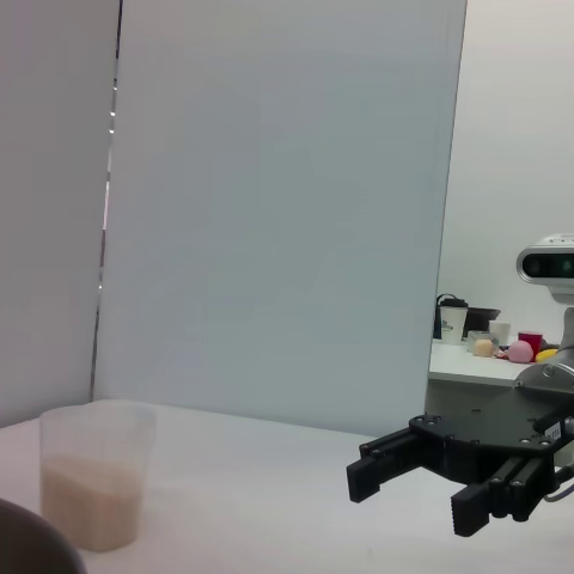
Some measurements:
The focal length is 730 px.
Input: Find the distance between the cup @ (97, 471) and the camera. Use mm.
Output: 458
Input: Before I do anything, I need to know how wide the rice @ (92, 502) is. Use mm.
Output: 60
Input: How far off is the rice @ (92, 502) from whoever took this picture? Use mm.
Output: 457
